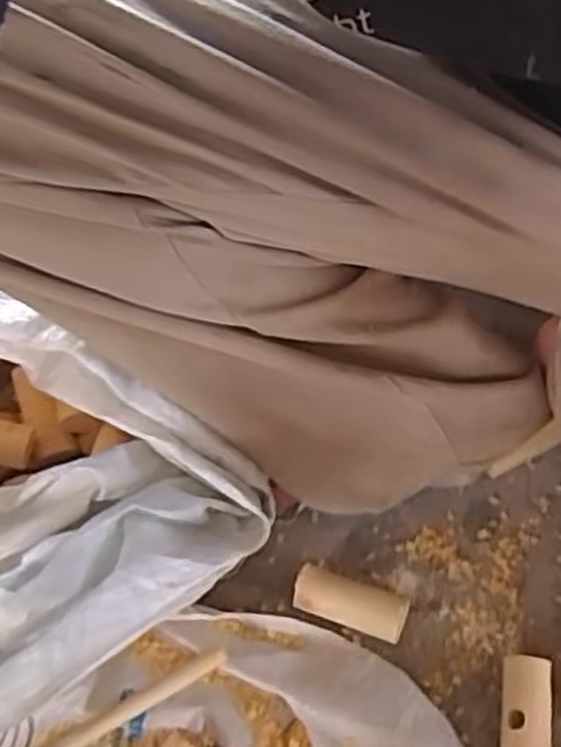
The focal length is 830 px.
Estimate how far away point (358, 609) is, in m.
0.549
